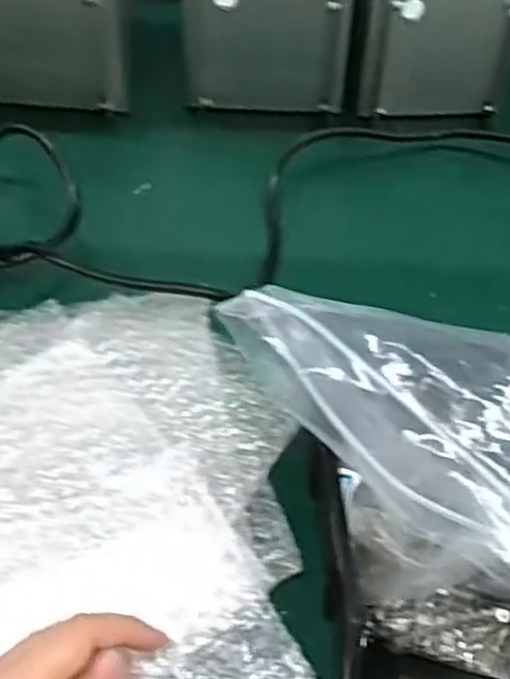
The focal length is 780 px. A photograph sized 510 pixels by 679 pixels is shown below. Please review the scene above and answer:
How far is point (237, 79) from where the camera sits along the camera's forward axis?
0.64m

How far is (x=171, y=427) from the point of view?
42.2 centimetres

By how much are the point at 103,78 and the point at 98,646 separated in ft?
1.44

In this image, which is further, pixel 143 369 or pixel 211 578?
pixel 143 369

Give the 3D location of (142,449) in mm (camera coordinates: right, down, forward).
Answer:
(-56, 56, 403)

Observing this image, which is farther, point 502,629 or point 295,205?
point 295,205

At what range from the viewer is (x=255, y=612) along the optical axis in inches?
13.84

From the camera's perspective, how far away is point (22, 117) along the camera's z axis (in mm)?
638

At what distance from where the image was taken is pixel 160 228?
0.55m

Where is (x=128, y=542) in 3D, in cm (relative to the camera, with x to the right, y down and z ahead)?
(-5.8, 9.5, 37.0)

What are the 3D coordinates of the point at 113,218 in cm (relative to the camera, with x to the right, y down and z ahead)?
(-9.4, -8.1, 55.6)

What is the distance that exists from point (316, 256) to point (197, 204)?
0.10m

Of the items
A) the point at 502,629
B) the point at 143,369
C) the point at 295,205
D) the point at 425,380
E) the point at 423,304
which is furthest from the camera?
the point at 295,205

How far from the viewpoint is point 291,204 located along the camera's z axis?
57.8cm

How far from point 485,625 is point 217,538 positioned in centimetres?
13.0

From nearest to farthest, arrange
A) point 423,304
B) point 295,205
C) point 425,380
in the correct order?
point 425,380, point 423,304, point 295,205

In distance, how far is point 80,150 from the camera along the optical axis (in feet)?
1.99

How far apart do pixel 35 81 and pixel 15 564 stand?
1.263 ft

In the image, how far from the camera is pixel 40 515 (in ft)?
1.26

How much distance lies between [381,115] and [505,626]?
0.44 meters

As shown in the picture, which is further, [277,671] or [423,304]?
[423,304]

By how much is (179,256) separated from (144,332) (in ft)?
0.27

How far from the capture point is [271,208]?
0.57 m
